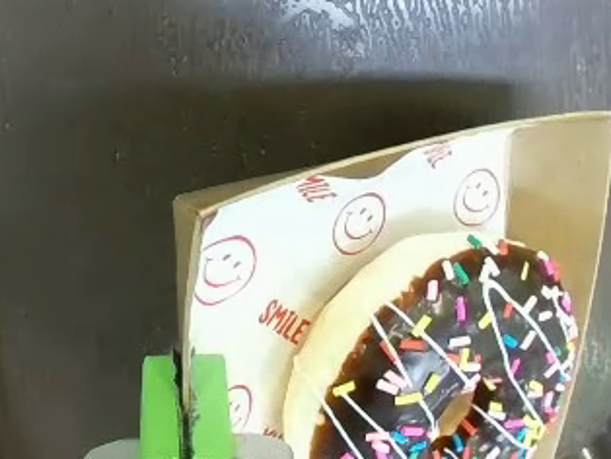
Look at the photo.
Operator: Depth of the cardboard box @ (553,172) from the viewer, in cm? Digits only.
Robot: 20.5
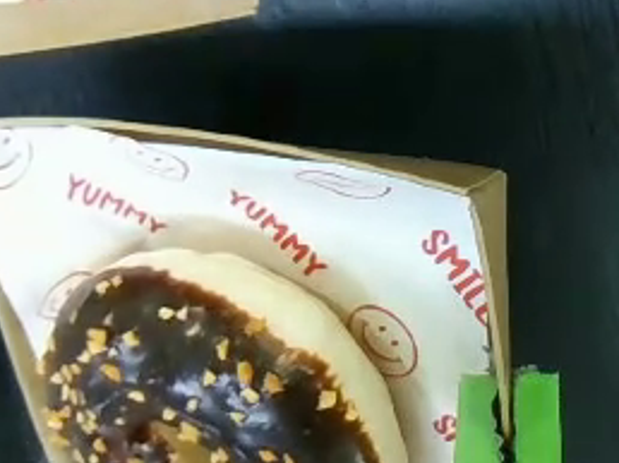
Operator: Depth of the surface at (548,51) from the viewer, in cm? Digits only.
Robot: 19.3
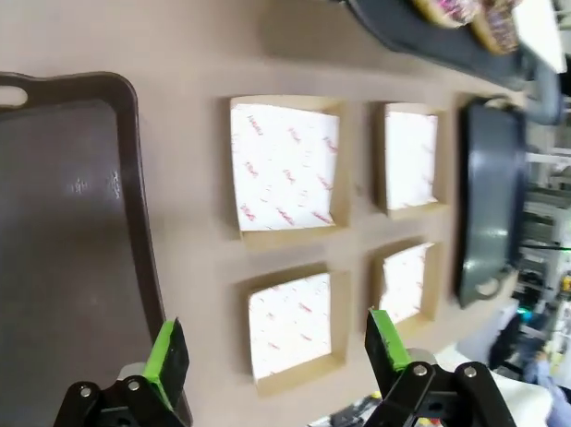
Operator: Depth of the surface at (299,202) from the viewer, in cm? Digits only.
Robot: 36.8
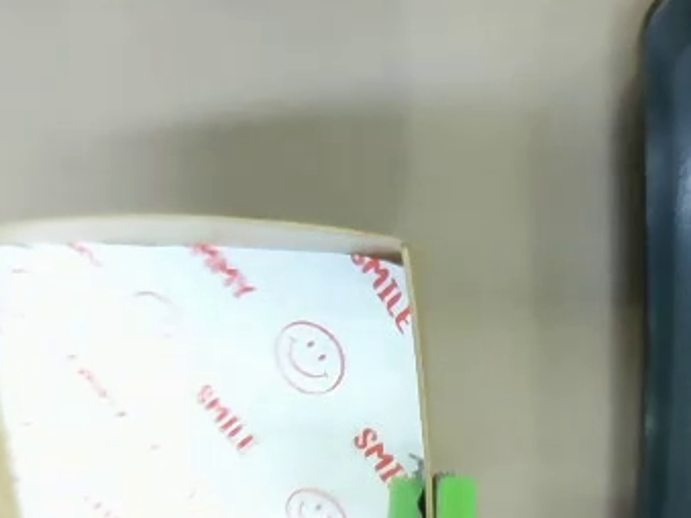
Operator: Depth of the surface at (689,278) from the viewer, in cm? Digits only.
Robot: 26.7
